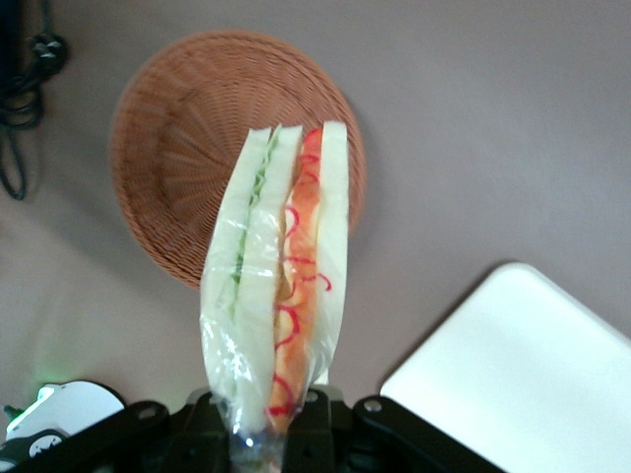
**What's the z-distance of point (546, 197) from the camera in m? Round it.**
0.42 m

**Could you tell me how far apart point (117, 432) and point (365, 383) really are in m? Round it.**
0.46 m

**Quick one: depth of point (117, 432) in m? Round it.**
0.10 m

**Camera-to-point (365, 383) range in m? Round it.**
0.52 m

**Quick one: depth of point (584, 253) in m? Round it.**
0.43 m

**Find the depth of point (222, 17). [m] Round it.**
0.44 m

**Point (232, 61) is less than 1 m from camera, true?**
yes

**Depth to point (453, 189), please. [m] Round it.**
0.44 m

